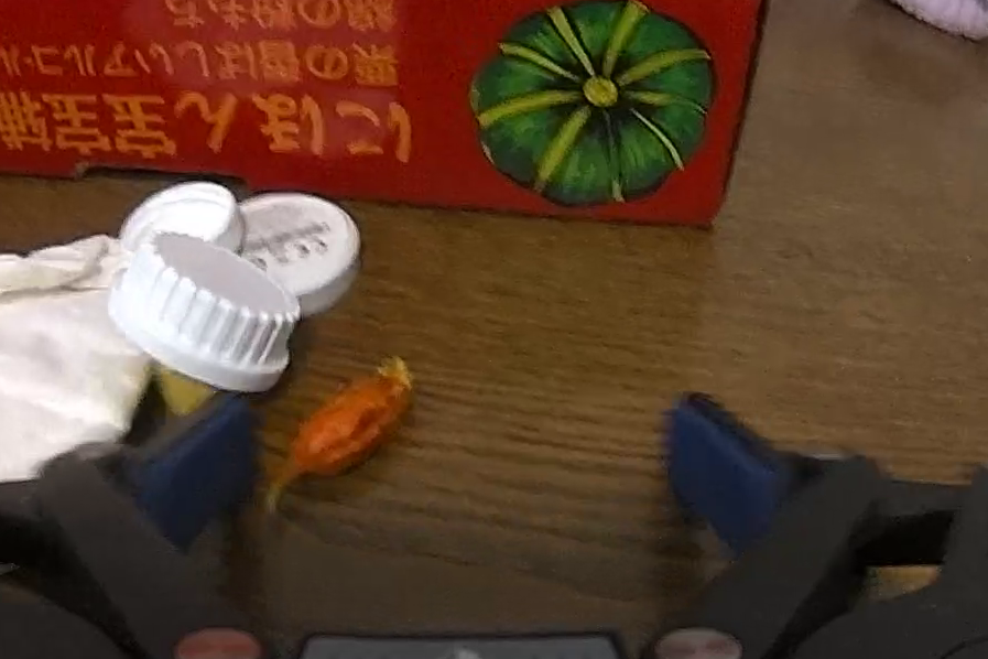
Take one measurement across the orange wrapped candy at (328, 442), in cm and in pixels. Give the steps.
Actual size: about 3.7 cm
Edge pixels: (266, 492), (410, 379)
Apparent size = sqrt((410 - 266)^2 + (492 - 379)^2) = 183 px
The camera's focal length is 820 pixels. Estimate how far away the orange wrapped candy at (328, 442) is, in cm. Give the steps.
Distance = focal length * actual size / apparent size = 820 * 3.7 / 183 = 16.6 cm
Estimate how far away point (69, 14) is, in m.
0.196
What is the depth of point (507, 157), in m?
0.210
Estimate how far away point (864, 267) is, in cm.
20.7
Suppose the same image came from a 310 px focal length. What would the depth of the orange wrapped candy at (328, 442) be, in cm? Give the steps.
Distance = focal length * actual size / apparent size = 310 * 3.7 / 183 = 6.3 cm
